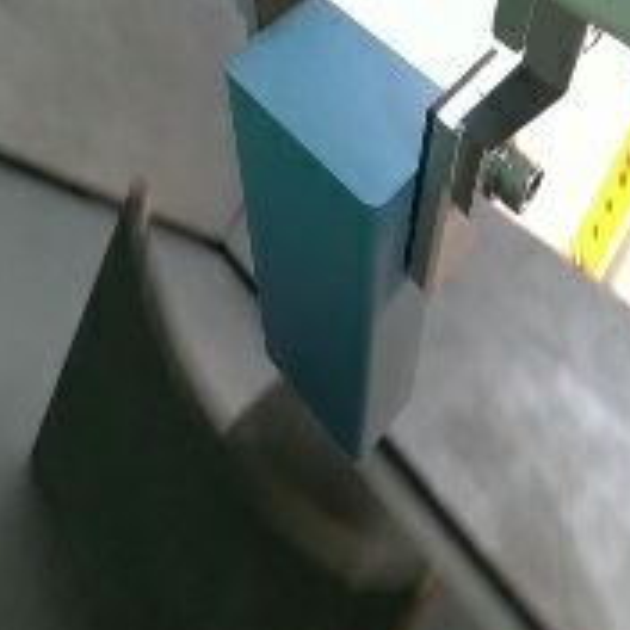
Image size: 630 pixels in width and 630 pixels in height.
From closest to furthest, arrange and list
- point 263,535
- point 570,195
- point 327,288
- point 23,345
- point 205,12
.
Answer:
point 263,535
point 327,288
point 23,345
point 205,12
point 570,195

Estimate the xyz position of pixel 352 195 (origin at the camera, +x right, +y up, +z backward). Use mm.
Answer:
(8, 18, -113)

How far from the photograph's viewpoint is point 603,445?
1.119 feet

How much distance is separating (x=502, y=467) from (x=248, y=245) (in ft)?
0.788

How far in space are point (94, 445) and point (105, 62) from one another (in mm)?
299

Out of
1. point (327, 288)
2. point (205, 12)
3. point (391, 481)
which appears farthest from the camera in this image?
point (205, 12)

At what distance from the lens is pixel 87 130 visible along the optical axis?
0.380 m

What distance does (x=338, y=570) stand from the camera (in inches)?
4.22

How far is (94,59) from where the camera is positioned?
1.279 ft

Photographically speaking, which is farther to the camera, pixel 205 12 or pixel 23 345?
pixel 205 12

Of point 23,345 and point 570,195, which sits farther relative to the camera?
point 570,195

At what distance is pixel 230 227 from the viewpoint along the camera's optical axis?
18.93 inches

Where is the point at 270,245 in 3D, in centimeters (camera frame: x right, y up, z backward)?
(-1.2, 1.4, -15.4)

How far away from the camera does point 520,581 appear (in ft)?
0.989

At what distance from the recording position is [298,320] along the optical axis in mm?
164

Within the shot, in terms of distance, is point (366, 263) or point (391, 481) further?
point (391, 481)

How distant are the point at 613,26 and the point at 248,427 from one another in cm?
19.7

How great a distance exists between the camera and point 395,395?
0.178 meters

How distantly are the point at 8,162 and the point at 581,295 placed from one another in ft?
1.299

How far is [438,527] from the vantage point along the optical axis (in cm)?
33.0

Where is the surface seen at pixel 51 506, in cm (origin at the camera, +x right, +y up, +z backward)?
(-8.0, -4.4, -17.1)

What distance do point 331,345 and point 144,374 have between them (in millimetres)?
50

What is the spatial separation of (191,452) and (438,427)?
248 millimetres
